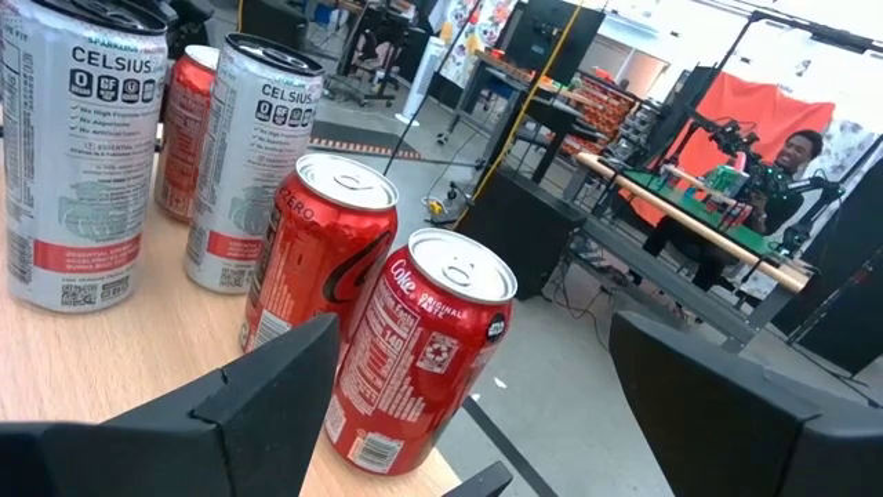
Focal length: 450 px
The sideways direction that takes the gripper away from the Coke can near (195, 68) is right.
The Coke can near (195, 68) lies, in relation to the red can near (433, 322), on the left side of it in the image.
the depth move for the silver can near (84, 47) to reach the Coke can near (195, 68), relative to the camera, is farther
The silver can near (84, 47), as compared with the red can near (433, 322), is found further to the left in the image.
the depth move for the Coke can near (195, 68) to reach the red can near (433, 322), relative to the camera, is closer
